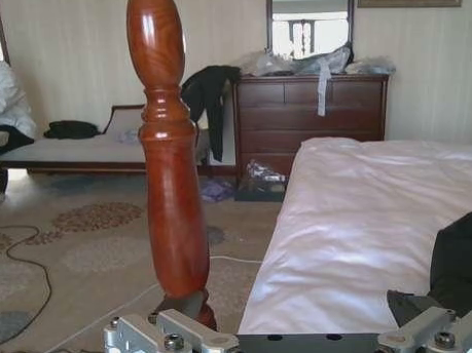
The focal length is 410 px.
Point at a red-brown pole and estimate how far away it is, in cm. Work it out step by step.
Pixel: (177, 229)
Edges: (140, 127), (191, 121)
Apparent size = sqrt((191 - 140)**2 + (127 - 121)**2) = 51 px
Actual size ~ 7.4 cm
Distance from the camera = focal length * actual size / apparent size = 410 * 7.4 / 51 = 59.5 cm
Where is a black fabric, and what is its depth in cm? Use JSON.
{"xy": [203, 88], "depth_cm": 278.2}
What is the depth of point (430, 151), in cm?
149.4
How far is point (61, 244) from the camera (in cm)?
228.1
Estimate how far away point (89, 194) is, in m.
3.222
